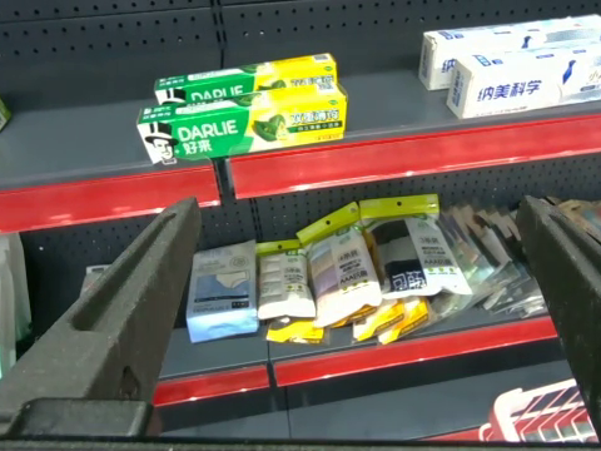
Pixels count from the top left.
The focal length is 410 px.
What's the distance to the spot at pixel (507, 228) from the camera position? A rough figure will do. Estimated at 81 centimetres.
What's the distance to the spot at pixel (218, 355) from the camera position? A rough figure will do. Estimated at 71 centimetres.
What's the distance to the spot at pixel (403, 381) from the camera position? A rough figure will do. Estimated at 102 centimetres.
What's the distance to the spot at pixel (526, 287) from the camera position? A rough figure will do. Estimated at 70 centimetres.
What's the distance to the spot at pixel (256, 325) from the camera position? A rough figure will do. Estimated at 72 centimetres.
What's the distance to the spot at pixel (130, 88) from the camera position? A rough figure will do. Estimated at 53 centimetres.
